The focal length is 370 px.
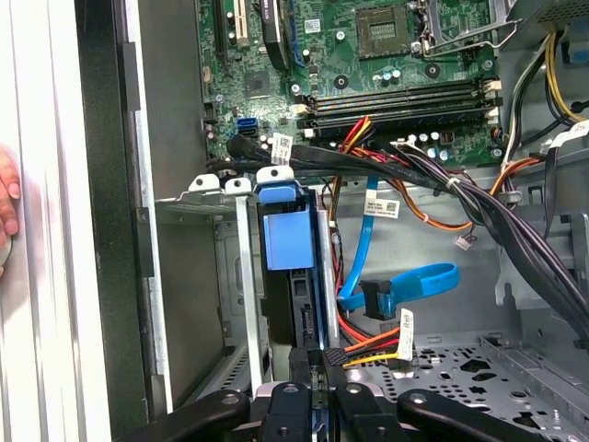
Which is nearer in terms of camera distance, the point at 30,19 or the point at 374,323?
the point at 374,323

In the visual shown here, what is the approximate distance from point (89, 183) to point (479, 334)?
1.017 feet

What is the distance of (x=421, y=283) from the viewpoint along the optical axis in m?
0.195

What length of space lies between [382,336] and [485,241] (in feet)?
0.600

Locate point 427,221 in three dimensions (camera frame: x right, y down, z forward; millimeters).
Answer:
(108, -3, 292)

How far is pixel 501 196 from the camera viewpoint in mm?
271

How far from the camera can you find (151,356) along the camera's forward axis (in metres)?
0.163

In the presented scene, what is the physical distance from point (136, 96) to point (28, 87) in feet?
0.920

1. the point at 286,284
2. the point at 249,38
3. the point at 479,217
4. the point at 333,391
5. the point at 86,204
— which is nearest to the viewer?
the point at 333,391

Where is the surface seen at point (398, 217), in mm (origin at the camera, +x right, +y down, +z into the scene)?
(92, -6, 317)

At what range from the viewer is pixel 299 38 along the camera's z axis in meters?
0.309

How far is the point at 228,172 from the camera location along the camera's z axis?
0.299 meters

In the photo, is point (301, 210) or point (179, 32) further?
point (179, 32)

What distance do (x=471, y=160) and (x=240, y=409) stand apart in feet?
0.889

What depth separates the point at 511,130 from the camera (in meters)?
0.286

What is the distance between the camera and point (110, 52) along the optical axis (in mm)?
161

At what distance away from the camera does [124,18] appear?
167 mm

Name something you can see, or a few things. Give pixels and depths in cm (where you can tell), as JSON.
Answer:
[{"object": "seated disk", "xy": [287, 241], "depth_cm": 16.9}, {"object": "black wire plug", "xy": [336, 354]}]
